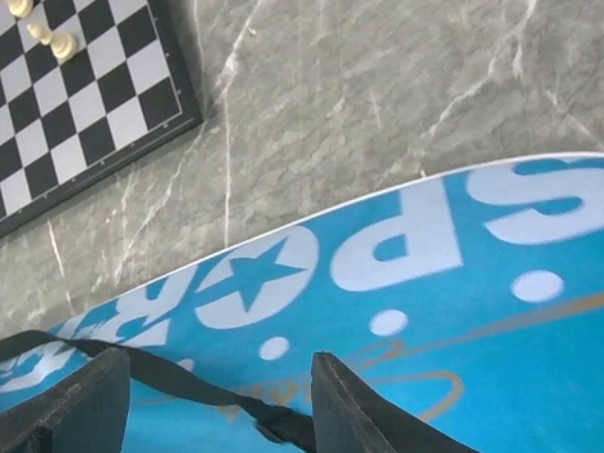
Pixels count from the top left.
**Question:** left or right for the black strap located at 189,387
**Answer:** left

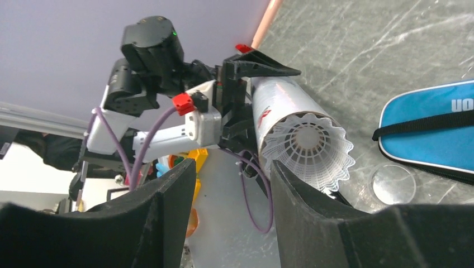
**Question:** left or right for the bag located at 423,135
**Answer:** right

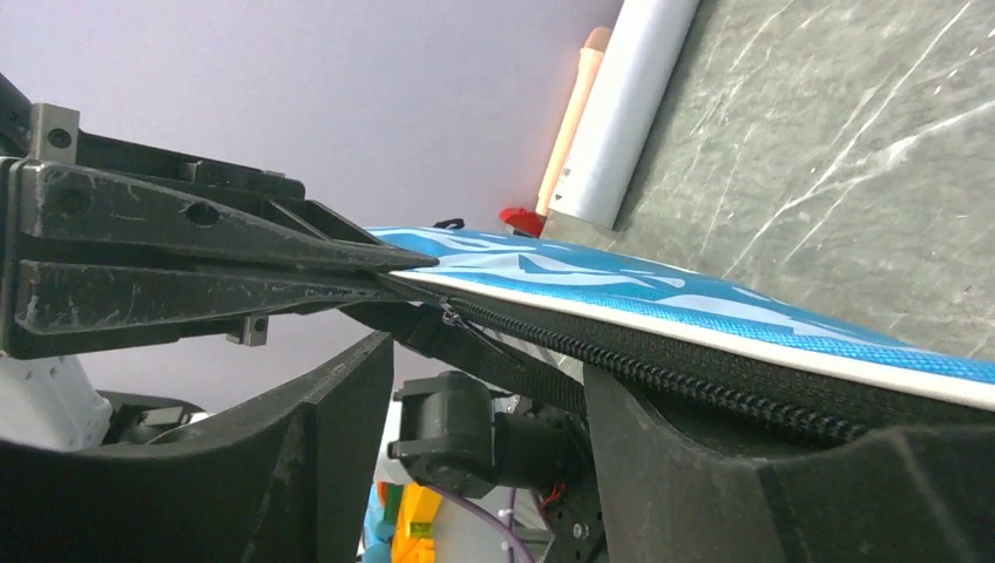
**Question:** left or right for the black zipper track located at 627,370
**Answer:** right

